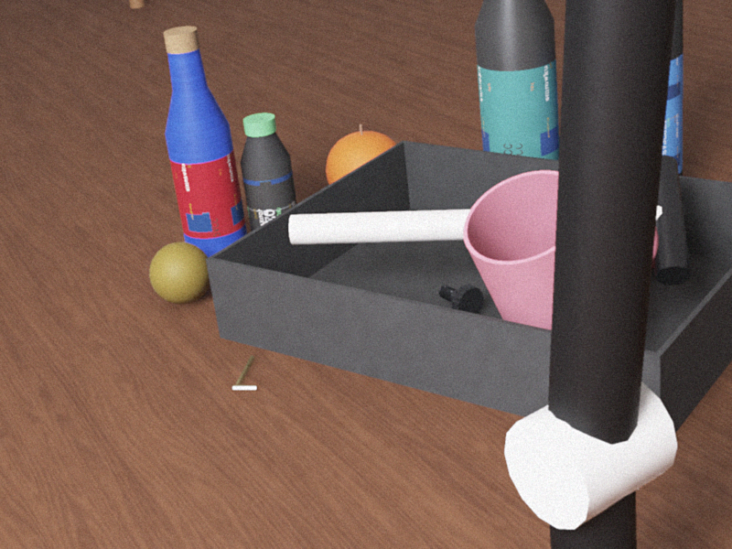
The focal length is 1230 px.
Tell me how far into the scene the ball at pixel (179, 273) sits, measured from the camera. (Unit: inches)

42.9 inches

How far away does the hex key at pixel (242, 377) sit from the point where this was shot, in inches?

38.7 inches

What's the camera's distance to the bottle at pixel (265, 171), in inches?

45.6 inches

